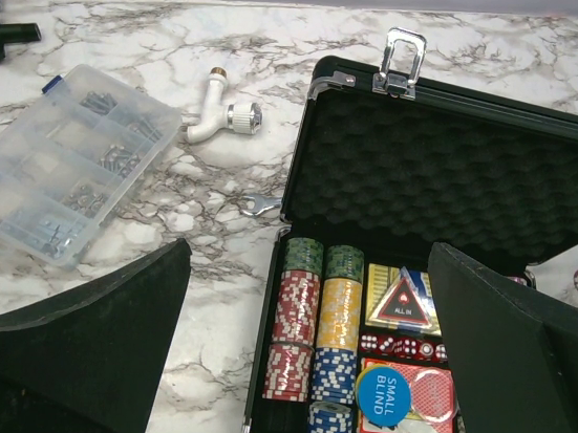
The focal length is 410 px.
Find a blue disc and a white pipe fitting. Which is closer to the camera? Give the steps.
Blue disc: at (384, 396), depth ≈ 37.1 cm
White pipe fitting: at (242, 117), depth ≈ 48.6 cm
Depths: 37.1 < 48.6
Closer to the camera: blue disc
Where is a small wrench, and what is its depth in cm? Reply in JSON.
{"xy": [263, 202], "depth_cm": 47.5}
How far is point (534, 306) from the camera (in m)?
0.087
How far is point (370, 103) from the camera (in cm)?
28.1
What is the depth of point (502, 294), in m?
0.094
